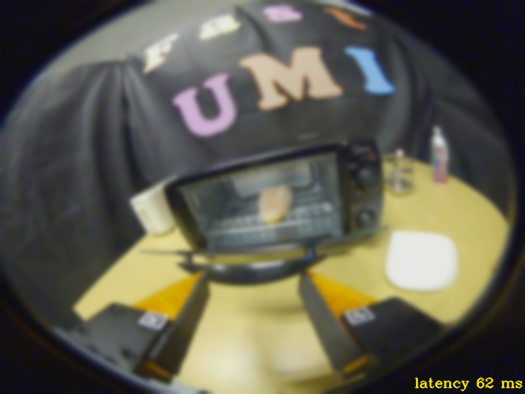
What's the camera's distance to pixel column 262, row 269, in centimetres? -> Somewhere near 11.9 centimeters.
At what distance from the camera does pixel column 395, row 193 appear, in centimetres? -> The depth is 37.2 centimeters.
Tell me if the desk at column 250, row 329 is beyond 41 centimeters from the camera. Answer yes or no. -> No
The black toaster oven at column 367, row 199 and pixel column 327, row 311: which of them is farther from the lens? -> My answer is the black toaster oven at column 367, row 199.
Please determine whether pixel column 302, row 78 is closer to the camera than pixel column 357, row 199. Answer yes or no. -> No
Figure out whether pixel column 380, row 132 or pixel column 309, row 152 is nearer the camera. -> Pixel column 309, row 152, it seems.
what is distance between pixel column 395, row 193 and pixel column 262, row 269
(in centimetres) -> Close to 43.3 centimeters.
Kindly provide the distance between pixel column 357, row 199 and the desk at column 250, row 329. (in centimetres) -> 24.6 centimeters
